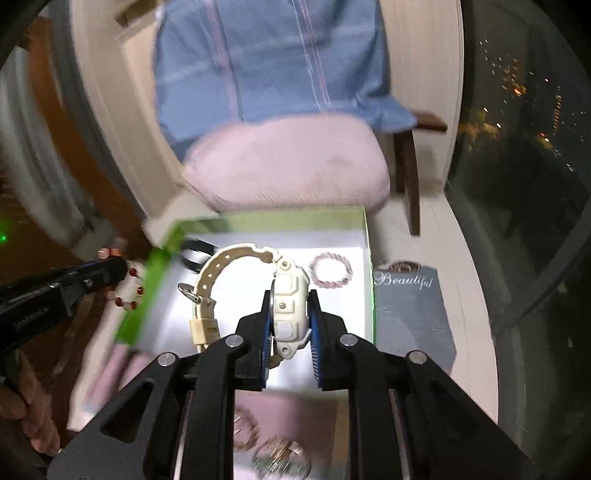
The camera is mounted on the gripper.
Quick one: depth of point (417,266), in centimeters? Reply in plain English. From the viewpoint of this photo, point (417,266) is 29.5 cm away.
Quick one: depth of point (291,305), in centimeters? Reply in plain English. From the viewpoint of this photo, point (291,305) is 10.9 cm away.
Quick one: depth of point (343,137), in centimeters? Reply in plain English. From the viewpoint of this photo, point (343,137) is 41.6 cm away.
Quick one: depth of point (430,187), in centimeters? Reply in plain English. From the viewpoint of this photo, point (430,187) is 100.3 cm away.
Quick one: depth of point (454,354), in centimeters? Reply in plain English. From the viewpoint of this photo, point (454,354) is 20.8 cm away.
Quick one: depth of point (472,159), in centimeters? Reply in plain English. From the viewpoint of this photo, point (472,159) is 70.5 cm away.
